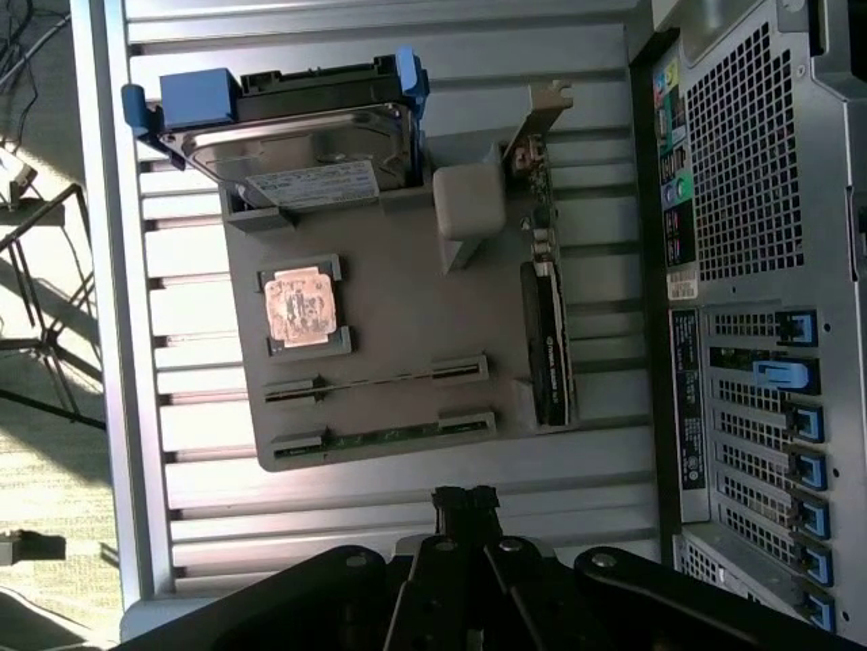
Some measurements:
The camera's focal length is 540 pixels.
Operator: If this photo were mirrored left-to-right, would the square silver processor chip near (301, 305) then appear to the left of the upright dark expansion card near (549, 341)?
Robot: no
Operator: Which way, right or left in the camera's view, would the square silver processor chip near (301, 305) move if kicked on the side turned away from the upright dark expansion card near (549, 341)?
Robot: right
